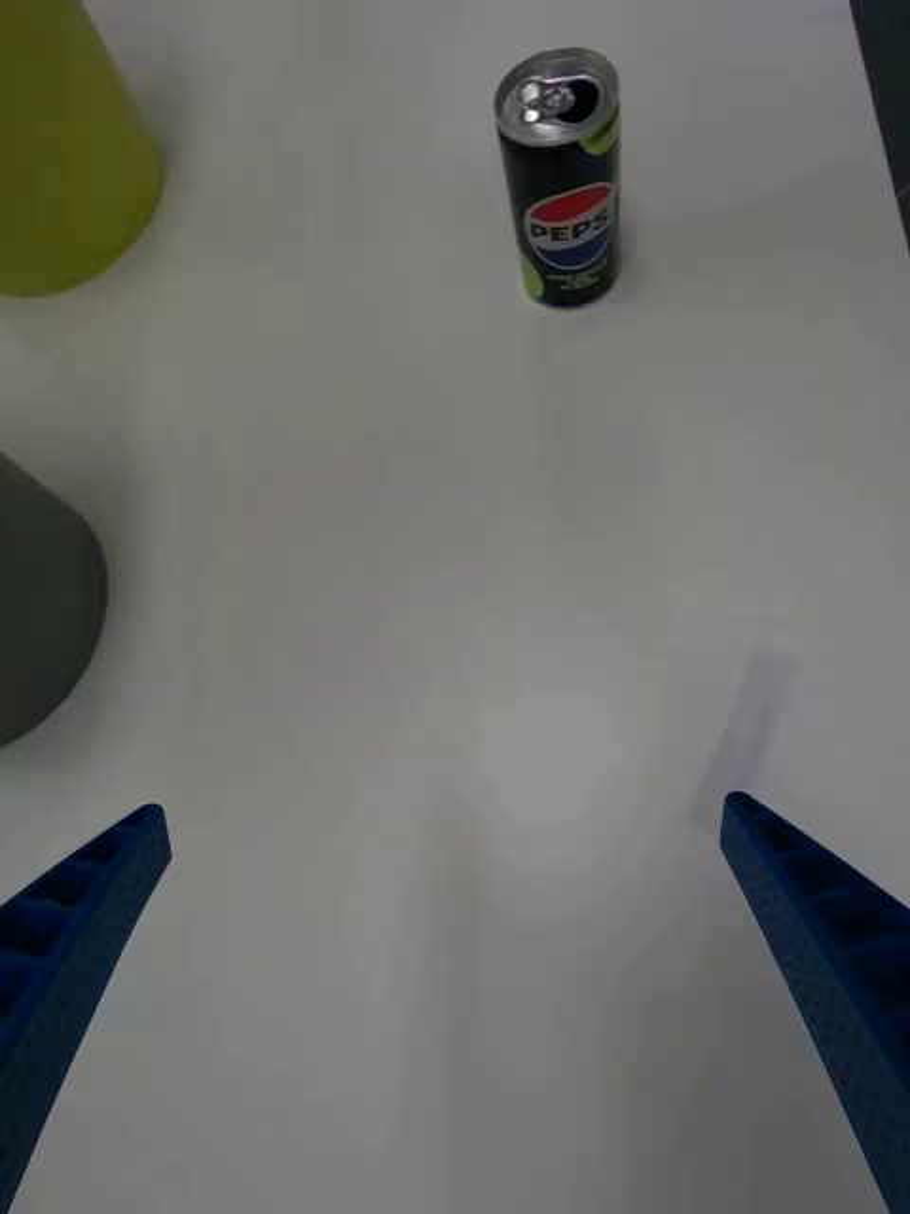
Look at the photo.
The real width of the can near x=558, y=128 is roughly 2.0 in.
